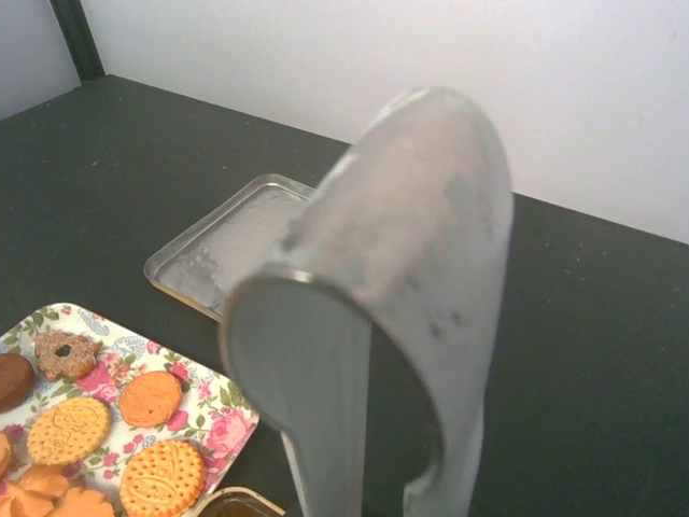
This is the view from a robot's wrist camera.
Work out whether pixel (117, 309) or pixel (514, 231) is the more distant one.
Answer: Farther: pixel (514, 231)
What is the depth value of pixel (626, 267)?
Answer: The camera is 44.5 cm from pixel (626, 267).
What's the camera depth reading for pixel (4, 263)?
Answer: 44.4 cm, roughly.
Tell me the distance between pixel (117, 309) and pixel (28, 295).
Answer: The distance is about 8.3 cm.
Let me check the distance from pixel (626, 334) to pixel (514, 231).
Answer: ~15.1 cm
How much is the distance from pixel (626, 267) to pixel (153, 334)?
Answer: About 44.1 cm.
What distance is pixel (28, 295) from the camera at?
Answer: Close to 41.6 cm.
For this image, determine the depth of pixel (626, 334).
Answer: About 38.4 cm.
